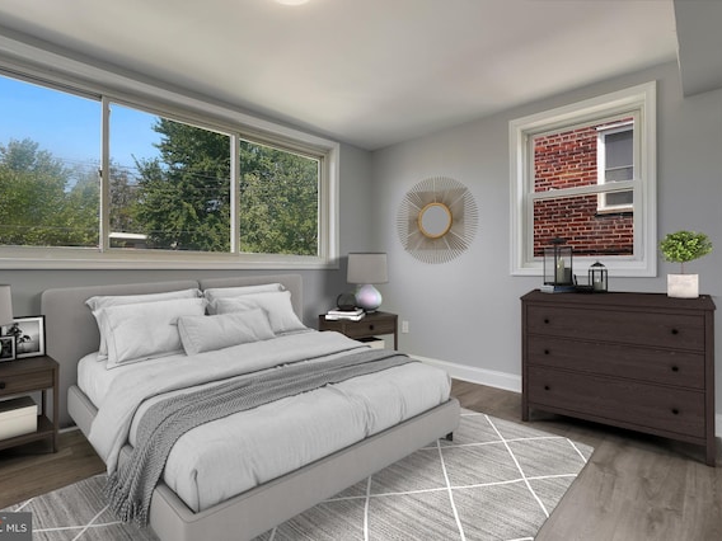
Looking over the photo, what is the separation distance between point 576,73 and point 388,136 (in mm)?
1901

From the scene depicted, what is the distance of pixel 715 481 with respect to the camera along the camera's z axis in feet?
7.33

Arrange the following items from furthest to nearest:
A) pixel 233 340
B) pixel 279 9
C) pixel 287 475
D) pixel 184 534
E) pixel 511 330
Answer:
pixel 511 330 → pixel 233 340 → pixel 279 9 → pixel 287 475 → pixel 184 534

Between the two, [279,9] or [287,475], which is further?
[279,9]

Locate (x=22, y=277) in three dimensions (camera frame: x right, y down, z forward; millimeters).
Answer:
(-2155, 44, 2559)

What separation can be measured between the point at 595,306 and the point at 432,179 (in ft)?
7.11

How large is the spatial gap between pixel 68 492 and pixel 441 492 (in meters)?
1.87

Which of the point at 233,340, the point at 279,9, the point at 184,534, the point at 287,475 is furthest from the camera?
the point at 233,340

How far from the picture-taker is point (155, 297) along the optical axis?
9.60 feet

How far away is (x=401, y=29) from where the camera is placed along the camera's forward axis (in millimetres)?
2521

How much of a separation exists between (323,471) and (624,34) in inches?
121

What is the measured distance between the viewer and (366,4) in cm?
228

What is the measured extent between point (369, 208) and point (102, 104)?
2855 millimetres

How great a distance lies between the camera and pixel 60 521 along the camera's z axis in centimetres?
179

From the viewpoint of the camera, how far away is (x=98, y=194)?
295cm

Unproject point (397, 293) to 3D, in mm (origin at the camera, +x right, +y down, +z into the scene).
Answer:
(411, 270, 4739)

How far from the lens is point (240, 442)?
1.54 meters

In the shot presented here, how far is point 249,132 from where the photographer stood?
12.6ft

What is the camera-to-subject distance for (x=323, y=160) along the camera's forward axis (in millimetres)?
4565

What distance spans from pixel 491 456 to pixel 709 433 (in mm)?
1228

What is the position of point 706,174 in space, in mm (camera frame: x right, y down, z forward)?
(2347, -654, 2862)

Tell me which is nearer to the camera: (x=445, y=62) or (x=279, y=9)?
(x=279, y=9)
